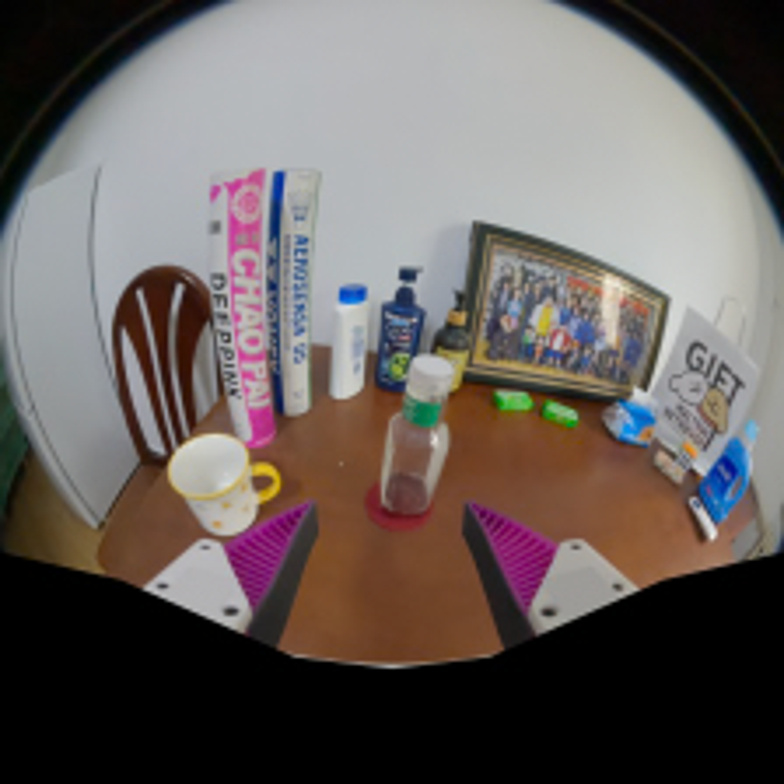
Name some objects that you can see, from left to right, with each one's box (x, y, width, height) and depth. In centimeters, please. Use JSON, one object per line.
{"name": "brown wooden chair", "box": [112, 266, 98, 200], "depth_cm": 56.0}
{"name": "white yellow mug", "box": [168, 434, 112, 102], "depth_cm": 31.3}
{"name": "pink shuttlecock tube", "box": [210, 168, 66, 280], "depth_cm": 24.1}
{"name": "white bottle blue cap", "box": [340, 284, 28, 20], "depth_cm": 46.9}
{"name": "red round coaster", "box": [364, 483, 70, 49], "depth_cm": 35.8}
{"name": "dark blue pump bottle", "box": [374, 266, 53, 126], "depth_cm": 51.1}
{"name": "clear glass bottle", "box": [382, 354, 73, 160], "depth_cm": 28.3}
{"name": "framed group photo", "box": [466, 224, 202, 175], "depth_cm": 60.6}
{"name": "green small packet", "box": [494, 388, 38, 22], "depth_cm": 58.6}
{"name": "green small packet", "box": [542, 399, 36, 28], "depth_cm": 57.5}

